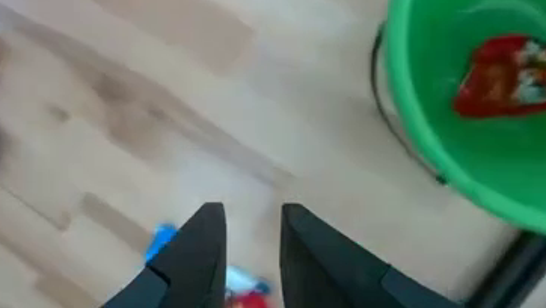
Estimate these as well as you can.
I need to center on the green basket at pixel (445,166). Shift left or right?
Answer:
right
How deep is the green basket at pixel (445,166) relative to the fingertips, in the gripper's pointing direction in cm?
Answer:
roughly 9.5 cm
